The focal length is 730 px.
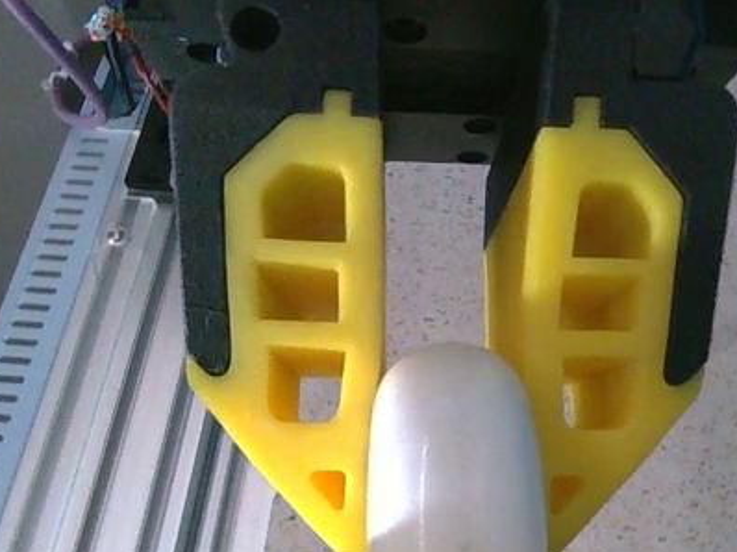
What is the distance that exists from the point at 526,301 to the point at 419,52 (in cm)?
4.5

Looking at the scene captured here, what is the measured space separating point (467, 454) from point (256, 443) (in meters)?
0.03

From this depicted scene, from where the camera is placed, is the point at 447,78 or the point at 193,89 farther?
the point at 447,78

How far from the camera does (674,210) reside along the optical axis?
91 mm

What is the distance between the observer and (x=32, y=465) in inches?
15.01

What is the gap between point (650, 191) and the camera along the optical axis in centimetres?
9.1

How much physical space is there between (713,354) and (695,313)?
330 millimetres

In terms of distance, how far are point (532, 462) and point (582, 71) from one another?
0.161ft

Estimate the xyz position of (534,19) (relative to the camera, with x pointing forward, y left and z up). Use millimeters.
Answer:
(103, -24, 36)

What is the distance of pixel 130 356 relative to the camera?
16.13 inches

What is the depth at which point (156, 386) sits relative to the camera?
0.40 metres

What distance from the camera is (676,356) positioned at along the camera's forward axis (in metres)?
0.09

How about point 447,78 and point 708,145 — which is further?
point 447,78

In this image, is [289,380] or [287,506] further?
[287,506]

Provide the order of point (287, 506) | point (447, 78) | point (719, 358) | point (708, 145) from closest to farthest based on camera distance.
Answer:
point (708, 145)
point (447, 78)
point (287, 506)
point (719, 358)

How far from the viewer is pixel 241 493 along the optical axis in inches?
14.38

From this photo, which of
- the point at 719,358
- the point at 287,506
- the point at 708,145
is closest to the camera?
the point at 708,145

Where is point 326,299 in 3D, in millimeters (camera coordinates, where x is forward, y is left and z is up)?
(100, 5, -3)

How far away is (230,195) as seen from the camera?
0.307 ft

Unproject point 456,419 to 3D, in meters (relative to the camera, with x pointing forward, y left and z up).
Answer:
(0.079, -0.010, -0.016)

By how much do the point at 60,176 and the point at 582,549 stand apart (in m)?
0.38

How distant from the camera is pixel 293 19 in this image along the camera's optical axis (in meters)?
0.09

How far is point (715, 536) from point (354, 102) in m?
0.33
